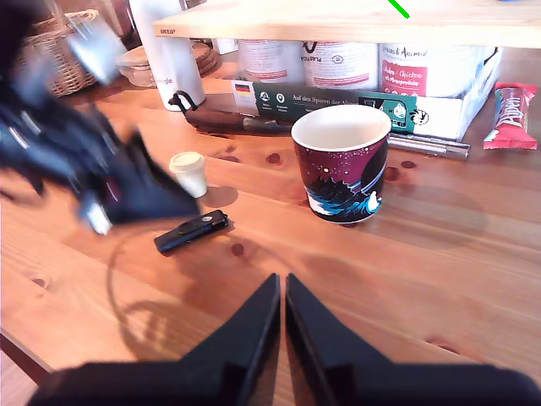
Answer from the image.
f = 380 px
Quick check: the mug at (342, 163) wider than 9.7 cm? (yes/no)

no

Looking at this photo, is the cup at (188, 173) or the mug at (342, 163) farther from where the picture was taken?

the cup

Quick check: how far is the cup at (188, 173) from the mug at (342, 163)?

about 17.3 cm

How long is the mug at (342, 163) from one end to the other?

about 11.0 cm

